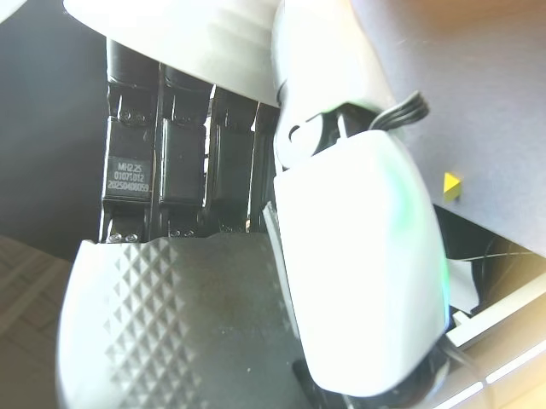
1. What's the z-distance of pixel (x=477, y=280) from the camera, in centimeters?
Depth: 89.5 cm.
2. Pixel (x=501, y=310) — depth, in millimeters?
Estimated at 497 mm.
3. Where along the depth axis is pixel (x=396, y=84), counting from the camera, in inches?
It's 15.2 in away.
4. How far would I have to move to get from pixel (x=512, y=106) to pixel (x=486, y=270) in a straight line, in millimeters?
Close to 794 mm.
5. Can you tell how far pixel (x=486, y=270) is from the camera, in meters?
Depth: 0.835 m.
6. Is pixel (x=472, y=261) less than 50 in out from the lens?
Yes.
